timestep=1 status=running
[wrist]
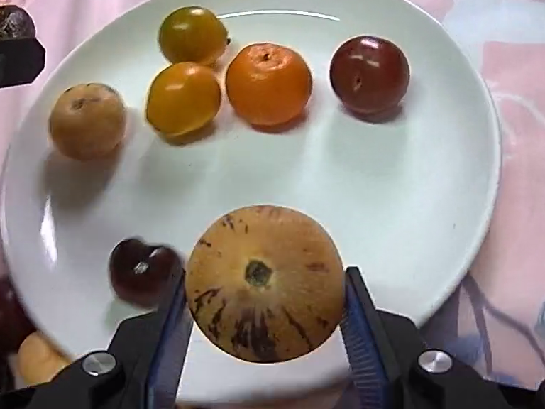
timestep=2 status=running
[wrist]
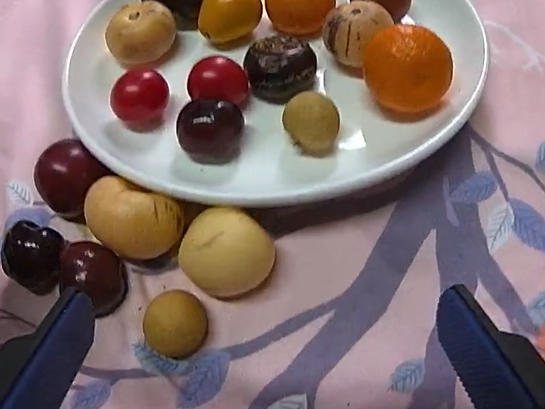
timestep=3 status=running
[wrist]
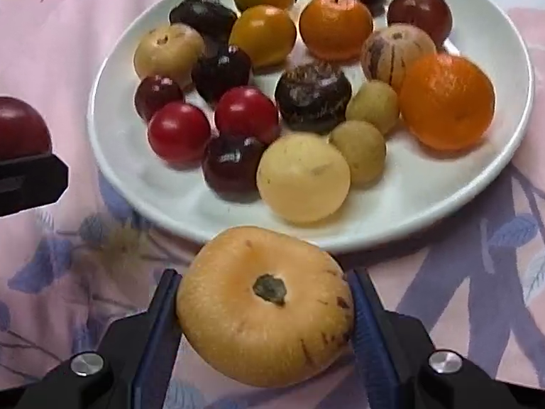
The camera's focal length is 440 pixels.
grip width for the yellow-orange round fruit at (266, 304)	4 cm
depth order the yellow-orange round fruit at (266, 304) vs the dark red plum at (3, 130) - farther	the dark red plum
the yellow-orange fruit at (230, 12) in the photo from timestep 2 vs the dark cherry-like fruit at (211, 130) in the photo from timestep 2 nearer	the dark cherry-like fruit
